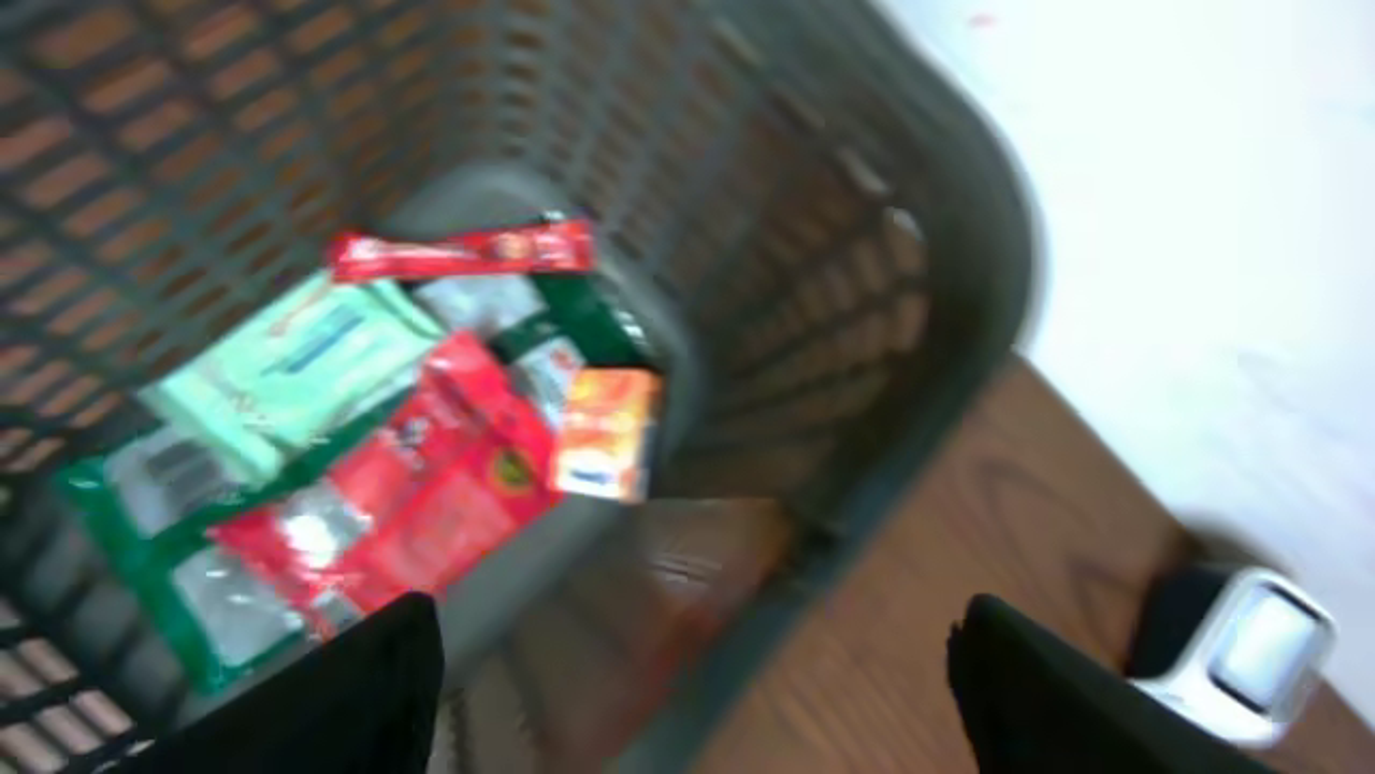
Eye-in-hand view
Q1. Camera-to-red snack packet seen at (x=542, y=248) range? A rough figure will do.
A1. 43 cm.

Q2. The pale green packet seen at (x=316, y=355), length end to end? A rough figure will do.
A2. 13 cm.

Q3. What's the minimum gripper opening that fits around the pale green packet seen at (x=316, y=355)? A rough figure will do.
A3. 7 cm.

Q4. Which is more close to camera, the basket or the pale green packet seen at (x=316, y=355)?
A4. The basket.

